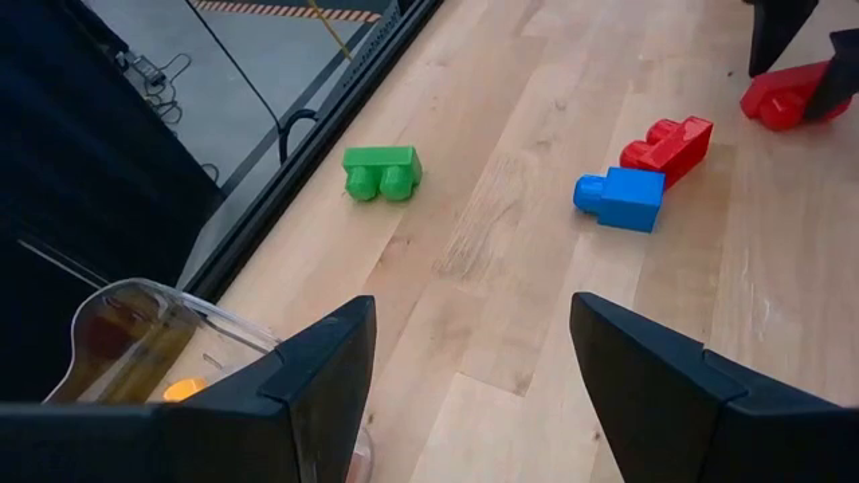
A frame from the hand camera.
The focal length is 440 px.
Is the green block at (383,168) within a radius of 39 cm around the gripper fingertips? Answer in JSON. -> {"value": true}
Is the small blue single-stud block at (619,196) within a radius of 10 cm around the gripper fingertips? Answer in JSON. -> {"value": false}
